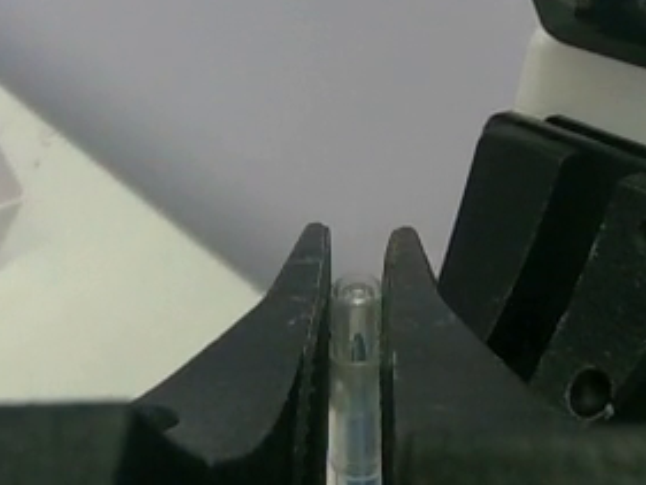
Would the surface at (545, 203) be more than 100 millimeters from the camera in this shot?
=> Yes.
Give the 3D distance separating the surface at (244, 81) and the surface at (545, 203). Answer in mm.
=> Approx. 634 millimeters.
Which is the more faraway one, the surface at (3, 21) or the surface at (345, 104)?
=> The surface at (3, 21).
Find the distance between the surface at (3, 21) and the surface at (267, 109). Answer in mm.
=> Approx. 293 millimeters.
